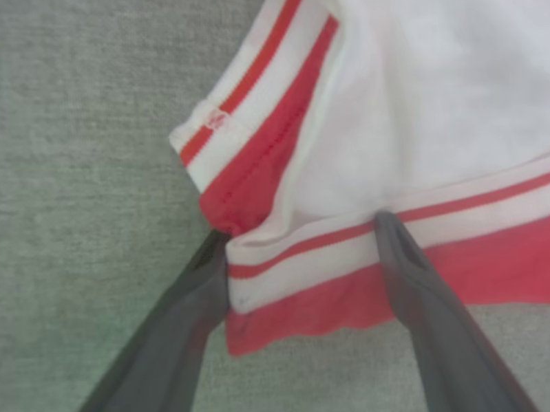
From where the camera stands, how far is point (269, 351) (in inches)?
4.39

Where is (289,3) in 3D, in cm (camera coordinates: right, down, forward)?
(0.4, -5.3, 8.6)

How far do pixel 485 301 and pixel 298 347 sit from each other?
2.77 inches

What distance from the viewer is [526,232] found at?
0.106 metres

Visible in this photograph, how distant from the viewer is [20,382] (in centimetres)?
10.3

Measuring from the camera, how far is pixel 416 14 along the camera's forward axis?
0.087 m

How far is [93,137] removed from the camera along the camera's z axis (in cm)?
9.0

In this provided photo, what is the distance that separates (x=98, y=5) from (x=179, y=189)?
0.048 meters

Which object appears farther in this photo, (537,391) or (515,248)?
(537,391)

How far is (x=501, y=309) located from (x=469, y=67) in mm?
90

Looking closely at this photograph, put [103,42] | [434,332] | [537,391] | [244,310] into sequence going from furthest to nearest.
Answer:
[537,391] > [244,310] > [103,42] > [434,332]

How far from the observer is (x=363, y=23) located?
0.086m

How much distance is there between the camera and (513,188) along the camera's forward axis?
102 millimetres

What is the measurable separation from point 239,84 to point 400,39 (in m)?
0.046

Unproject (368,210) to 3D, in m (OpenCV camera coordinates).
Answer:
(0.029, 0.001, 0.101)

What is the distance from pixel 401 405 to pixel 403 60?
127 millimetres

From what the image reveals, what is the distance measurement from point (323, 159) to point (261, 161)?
0.017 meters

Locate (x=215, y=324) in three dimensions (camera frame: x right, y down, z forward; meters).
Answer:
(-0.015, 0.030, 0.088)

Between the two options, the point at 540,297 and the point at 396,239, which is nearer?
the point at 396,239

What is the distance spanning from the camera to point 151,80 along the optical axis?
3.50 inches

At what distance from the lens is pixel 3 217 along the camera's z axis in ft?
0.301

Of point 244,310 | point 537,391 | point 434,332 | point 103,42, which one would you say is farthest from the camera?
point 537,391
